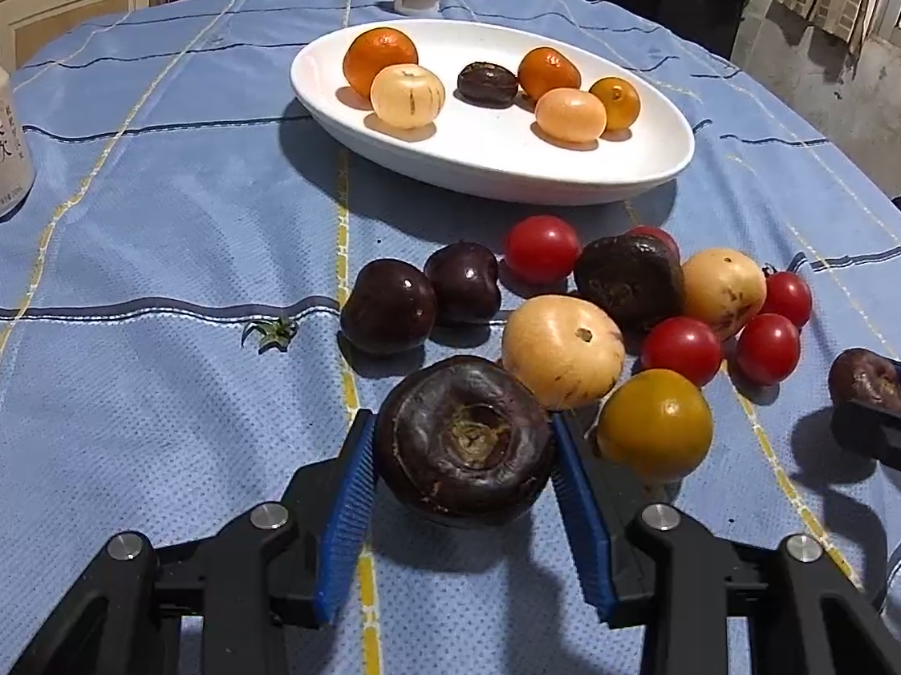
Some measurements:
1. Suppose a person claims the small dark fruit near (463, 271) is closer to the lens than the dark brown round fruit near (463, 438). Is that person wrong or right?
wrong
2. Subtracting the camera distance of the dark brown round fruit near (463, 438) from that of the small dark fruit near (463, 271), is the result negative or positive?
positive
